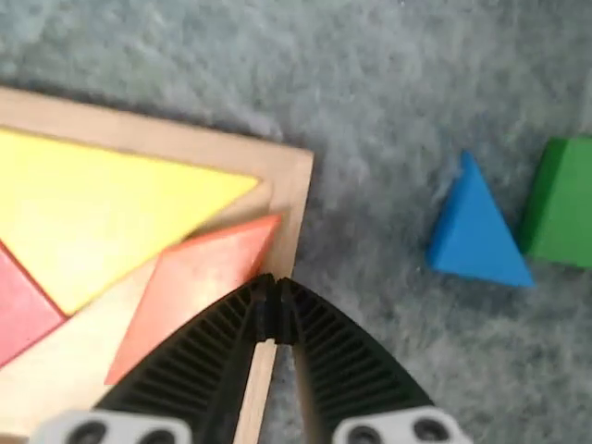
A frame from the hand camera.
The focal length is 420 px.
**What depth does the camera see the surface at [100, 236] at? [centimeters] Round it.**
13

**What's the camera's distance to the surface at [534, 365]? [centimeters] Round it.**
15

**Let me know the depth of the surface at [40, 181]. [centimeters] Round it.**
12

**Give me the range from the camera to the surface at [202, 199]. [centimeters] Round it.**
12

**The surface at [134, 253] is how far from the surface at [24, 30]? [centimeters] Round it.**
7

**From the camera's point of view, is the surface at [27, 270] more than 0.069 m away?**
Yep.

